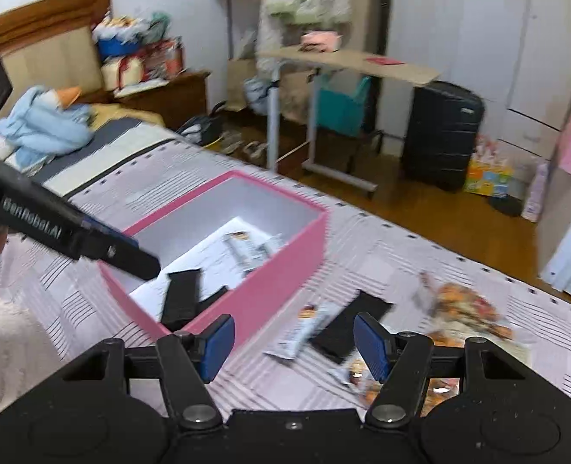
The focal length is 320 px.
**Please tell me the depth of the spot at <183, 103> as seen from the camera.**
134 cm.

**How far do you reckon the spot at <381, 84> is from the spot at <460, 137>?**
54 cm.

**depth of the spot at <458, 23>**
118 cm.

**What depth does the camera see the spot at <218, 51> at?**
176 cm.

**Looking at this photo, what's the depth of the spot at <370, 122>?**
175 cm.

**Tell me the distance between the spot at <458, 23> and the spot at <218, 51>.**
142 cm.

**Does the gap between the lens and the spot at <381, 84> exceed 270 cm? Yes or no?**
No.

